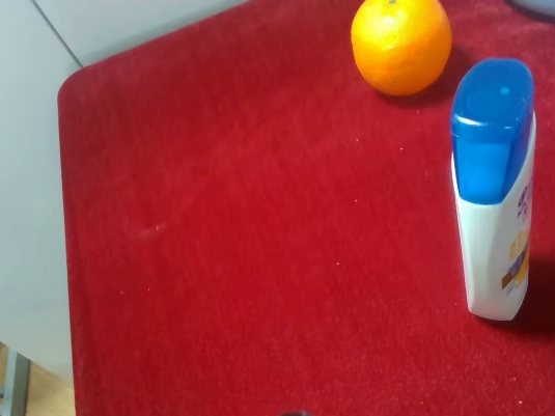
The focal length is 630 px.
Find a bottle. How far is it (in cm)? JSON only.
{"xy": [492, 119], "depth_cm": 24.6}
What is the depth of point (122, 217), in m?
0.473
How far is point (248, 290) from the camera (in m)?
0.409
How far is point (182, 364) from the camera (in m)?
0.393
